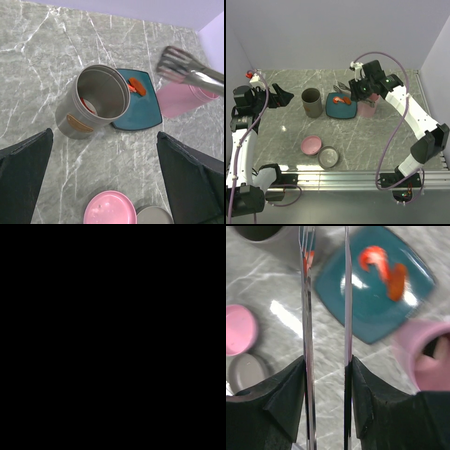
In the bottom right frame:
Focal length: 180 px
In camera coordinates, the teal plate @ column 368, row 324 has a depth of 14.1 inches.
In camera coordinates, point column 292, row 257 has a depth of 11.9 inches.
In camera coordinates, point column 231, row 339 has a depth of 16.2 inches.
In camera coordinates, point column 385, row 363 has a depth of 15.1 inches.
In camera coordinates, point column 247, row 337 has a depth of 15.9 inches.
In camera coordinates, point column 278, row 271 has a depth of 15.3 inches.
